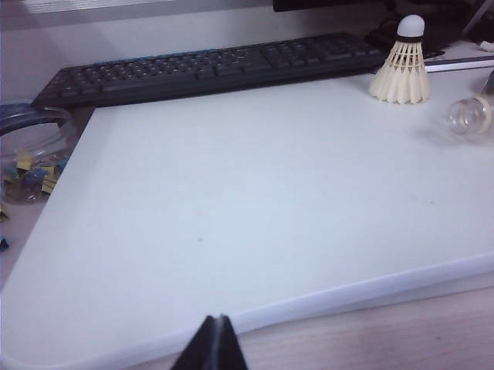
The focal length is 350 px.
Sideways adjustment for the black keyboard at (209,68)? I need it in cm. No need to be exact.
5 cm left
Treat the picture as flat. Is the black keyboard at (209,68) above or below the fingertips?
above
